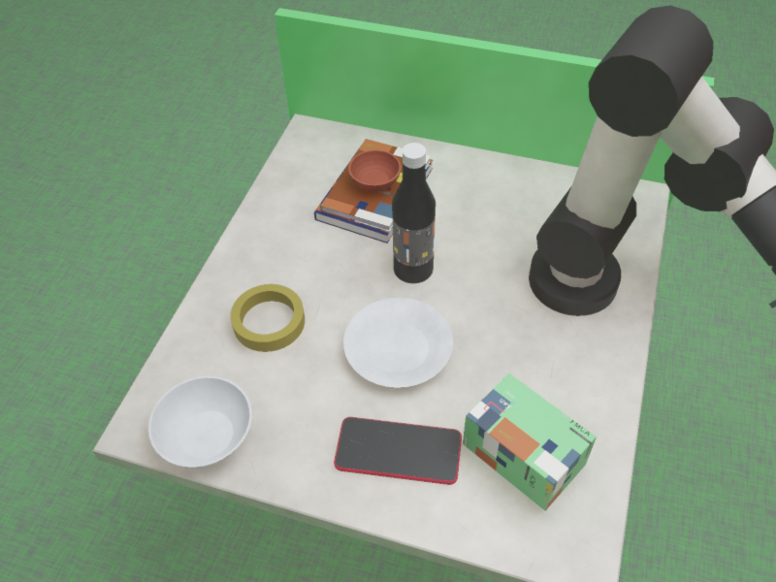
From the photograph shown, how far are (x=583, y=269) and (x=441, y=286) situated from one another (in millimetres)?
214

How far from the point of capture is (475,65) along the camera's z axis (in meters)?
1.220

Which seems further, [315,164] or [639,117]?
[315,164]

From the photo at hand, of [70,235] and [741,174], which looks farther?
[70,235]

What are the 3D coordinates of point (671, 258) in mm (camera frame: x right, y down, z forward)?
(709, -81, 1969)

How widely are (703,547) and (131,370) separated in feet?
4.146

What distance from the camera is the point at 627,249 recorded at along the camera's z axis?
119.5 centimetres

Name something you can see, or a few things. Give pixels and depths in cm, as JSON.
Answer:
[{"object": "bowl", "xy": [374, 170], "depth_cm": 126.3}, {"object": "plate", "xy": [398, 342], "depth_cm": 109.1}]

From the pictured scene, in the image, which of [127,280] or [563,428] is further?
[127,280]

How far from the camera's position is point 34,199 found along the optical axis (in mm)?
2150

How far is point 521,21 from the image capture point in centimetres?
263.1

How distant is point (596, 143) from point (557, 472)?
383 millimetres

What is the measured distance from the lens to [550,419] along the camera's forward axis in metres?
0.934

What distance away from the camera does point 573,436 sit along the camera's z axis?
0.919 m

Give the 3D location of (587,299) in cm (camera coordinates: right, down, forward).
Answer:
(27.7, 1.1, 109.3)

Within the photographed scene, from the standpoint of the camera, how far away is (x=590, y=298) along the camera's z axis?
1094 millimetres

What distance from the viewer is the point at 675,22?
0.825 m

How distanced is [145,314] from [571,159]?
1100 millimetres
